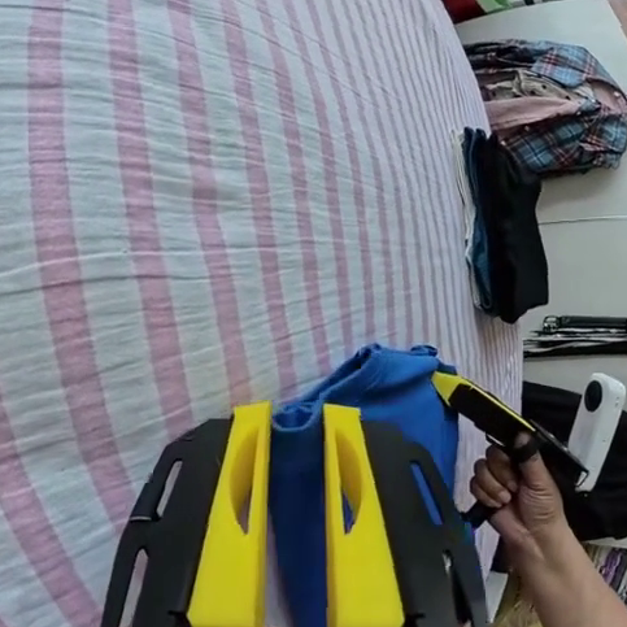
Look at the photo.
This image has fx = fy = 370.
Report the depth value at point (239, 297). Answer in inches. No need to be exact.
8 in.
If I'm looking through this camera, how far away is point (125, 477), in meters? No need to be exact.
0.13 m.
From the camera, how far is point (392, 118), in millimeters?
391 mm.
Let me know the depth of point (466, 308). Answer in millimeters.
553 mm.
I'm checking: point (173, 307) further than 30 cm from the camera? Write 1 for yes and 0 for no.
0
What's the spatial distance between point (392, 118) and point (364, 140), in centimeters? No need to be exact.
10 cm.
